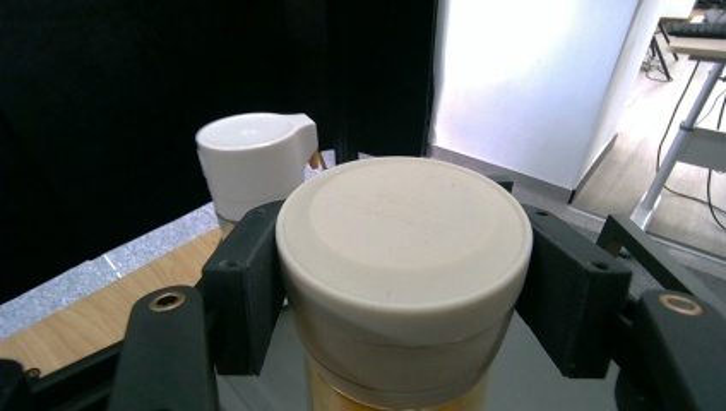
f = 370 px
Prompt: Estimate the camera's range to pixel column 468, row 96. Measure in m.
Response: 1.655m

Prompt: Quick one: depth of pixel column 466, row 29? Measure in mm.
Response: 1494mm

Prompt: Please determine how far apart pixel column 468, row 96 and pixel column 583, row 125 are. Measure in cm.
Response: 47.8cm

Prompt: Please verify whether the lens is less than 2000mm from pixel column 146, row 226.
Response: Yep

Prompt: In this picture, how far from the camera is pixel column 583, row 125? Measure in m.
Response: 1.416m

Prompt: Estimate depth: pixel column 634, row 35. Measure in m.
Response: 1.283m

